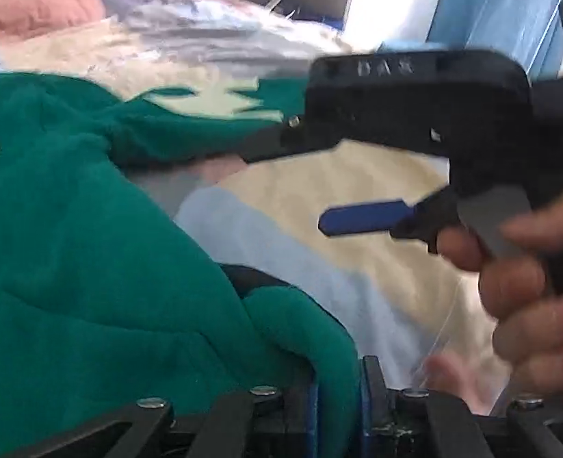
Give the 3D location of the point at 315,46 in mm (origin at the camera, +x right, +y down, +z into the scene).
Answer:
(58, -341, 923)

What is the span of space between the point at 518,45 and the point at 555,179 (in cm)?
148.7

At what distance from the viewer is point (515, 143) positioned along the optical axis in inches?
7.02

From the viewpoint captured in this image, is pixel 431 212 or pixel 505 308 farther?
pixel 431 212

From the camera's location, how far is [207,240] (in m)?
0.415

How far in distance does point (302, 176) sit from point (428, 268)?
0.175 meters

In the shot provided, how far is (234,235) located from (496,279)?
28.1 centimetres

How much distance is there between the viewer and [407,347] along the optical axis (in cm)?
34.4

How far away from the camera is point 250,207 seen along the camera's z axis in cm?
46.7

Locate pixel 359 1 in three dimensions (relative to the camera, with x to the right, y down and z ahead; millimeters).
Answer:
(236, -743, 1545)

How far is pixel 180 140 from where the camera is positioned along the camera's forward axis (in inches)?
20.86

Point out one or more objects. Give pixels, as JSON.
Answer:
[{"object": "patchwork bedspread", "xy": [315, 202]}, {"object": "green hoodie", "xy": [20, 257]}]

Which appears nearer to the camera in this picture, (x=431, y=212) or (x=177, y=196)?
(x=431, y=212)

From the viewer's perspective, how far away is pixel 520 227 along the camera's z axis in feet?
0.530

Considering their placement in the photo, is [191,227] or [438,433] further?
[191,227]

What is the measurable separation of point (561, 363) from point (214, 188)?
38.3cm

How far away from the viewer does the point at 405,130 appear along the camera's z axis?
7.90 inches

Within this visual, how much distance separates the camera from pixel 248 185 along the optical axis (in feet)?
1.636
